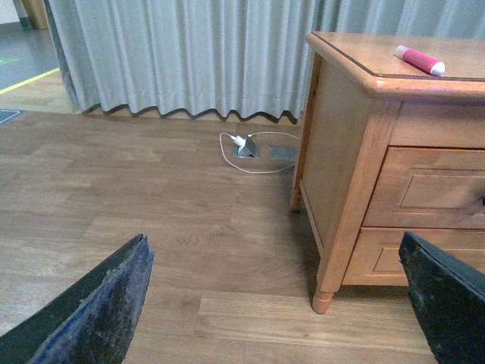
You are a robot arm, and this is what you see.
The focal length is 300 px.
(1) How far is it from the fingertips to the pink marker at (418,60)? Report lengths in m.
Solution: I estimate 0.411m.
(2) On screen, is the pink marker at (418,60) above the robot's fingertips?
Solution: Yes.
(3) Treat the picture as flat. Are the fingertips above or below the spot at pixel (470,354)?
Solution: In the picture, the fingertips are above the spot at pixel (470,354).
